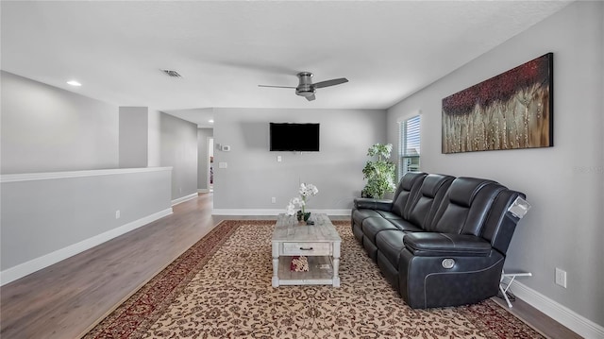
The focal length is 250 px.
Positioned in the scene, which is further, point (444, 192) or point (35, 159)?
point (35, 159)

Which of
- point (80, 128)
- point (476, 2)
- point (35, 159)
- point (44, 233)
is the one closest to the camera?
point (476, 2)

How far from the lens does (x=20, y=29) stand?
2.25 metres

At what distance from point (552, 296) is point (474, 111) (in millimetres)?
1881

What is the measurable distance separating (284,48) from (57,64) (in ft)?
9.22

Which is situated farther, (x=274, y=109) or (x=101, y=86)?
(x=274, y=109)

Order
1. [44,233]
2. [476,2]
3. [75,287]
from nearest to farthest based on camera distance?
[476,2] < [75,287] < [44,233]

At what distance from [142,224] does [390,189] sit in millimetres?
4726

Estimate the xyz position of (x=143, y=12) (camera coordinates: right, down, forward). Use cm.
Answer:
(-125, -124, 200)

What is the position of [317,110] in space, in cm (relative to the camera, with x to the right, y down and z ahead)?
(35, -134, 568)

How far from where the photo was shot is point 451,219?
8.16ft

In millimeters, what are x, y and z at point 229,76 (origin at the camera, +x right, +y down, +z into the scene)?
(-996, -1289, 3488)

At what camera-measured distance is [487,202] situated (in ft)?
7.12

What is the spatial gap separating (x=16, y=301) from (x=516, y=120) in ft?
15.7

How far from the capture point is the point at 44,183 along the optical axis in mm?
2984

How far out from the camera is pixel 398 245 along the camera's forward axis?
2285 mm

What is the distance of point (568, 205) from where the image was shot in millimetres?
1914

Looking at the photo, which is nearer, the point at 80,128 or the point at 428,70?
the point at 428,70

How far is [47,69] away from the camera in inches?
126

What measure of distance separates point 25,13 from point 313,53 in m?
2.46

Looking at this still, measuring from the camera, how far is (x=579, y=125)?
1.84 meters

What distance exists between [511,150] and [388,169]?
250cm

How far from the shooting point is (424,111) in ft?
13.5
